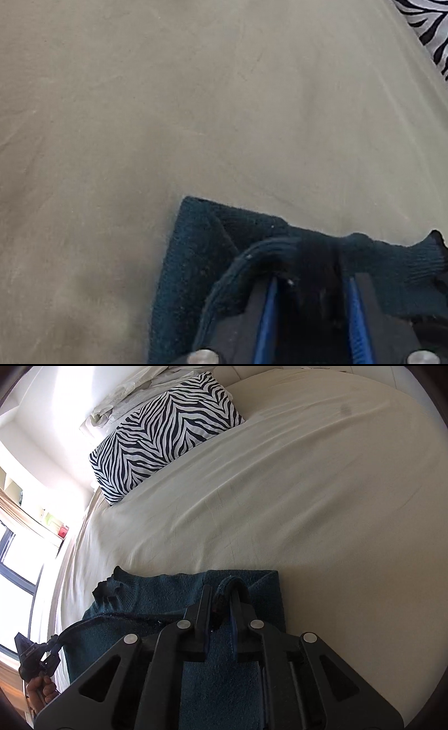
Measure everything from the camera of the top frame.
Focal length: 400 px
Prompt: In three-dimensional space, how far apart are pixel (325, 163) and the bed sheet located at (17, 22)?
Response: approximately 7.0 inches

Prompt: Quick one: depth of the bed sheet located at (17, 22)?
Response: approximately 5.1 inches

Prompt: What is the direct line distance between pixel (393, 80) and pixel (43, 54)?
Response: approximately 12.6 inches

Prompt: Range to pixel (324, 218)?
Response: approximately 8.4 inches

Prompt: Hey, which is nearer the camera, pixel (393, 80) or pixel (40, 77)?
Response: pixel (40, 77)

